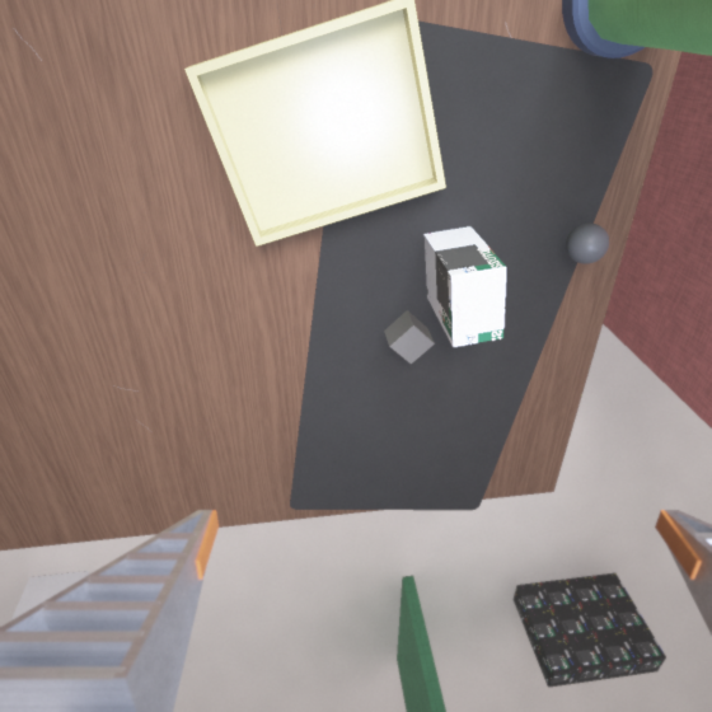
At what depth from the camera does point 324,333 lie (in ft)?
1.81

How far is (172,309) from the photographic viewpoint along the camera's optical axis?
515mm

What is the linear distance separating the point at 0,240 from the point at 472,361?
1.561ft

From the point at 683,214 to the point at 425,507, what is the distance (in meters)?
0.67

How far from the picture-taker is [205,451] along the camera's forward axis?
621 millimetres

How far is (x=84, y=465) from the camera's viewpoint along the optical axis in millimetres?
610

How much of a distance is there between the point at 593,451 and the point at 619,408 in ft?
0.70

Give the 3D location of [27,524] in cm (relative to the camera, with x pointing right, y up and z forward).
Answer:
(-40.7, -20.8, 64.9)

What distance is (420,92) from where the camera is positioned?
0.42m

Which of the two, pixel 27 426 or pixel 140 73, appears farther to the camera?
pixel 27 426

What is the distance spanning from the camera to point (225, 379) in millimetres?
568

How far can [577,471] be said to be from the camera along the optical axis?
81.07 inches

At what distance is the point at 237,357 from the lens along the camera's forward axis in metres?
0.56

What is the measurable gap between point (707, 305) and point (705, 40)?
0.68m

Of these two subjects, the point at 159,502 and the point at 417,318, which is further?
the point at 159,502

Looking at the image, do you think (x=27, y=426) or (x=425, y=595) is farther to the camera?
(x=425, y=595)

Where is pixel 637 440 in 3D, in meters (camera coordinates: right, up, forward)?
(1.076, -0.323, 2.005)
